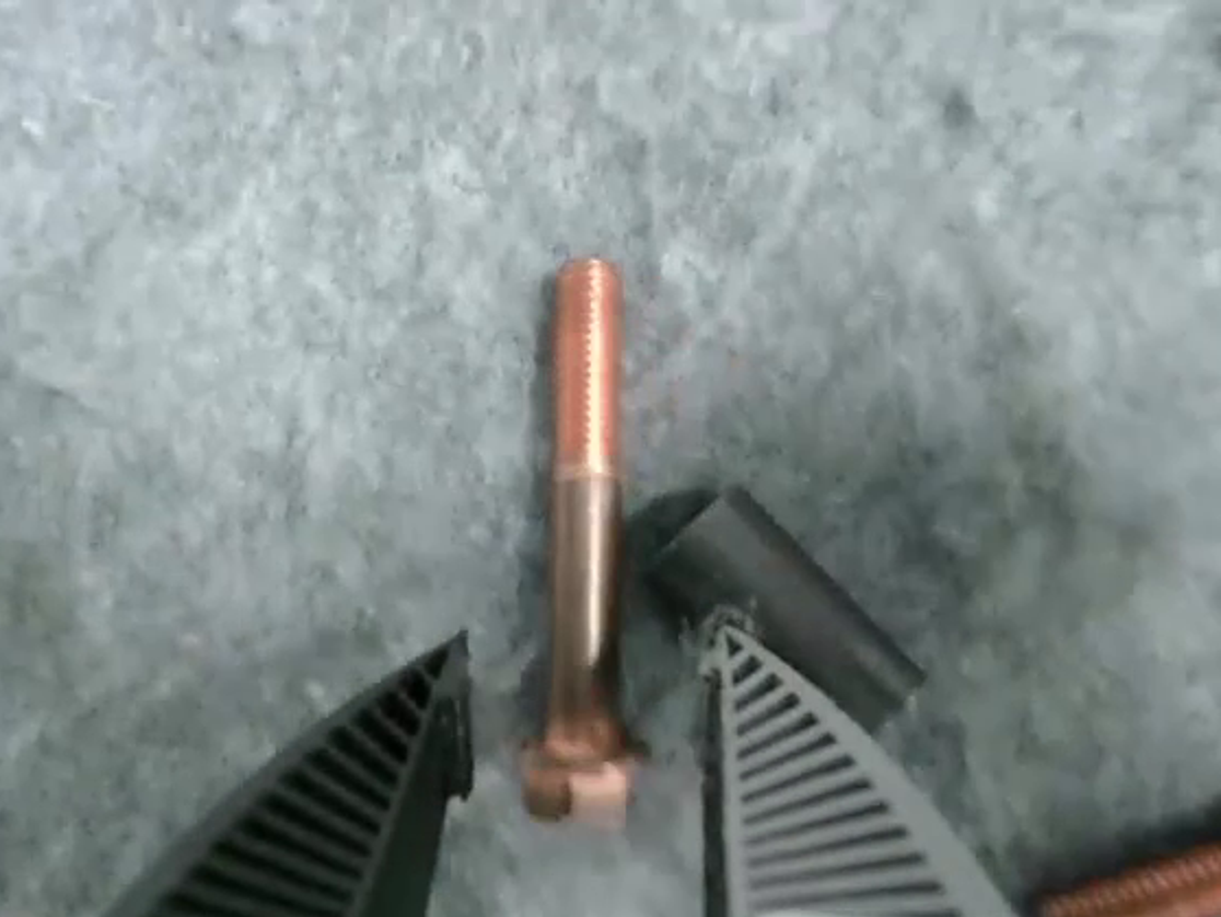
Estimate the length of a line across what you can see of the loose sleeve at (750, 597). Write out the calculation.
Physical size: about 3.4 cm
Endpoints: (677, 523), (878, 725)
Size in the image = sqrt((878 - 677)^2 + (725 - 523)^2) = 285 px
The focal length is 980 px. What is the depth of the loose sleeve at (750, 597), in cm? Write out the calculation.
Depth = focal length * physical size / size in the image = 980 * 3.4 / 285 = 11.7 cm
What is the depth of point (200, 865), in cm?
9.0
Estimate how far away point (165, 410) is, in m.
0.151
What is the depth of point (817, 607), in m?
0.120
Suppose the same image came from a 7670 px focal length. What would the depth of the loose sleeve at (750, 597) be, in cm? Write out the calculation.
Depth = focal length * physical size / size in the image = 7670 * 3.4 / 285 = 91.5 cm
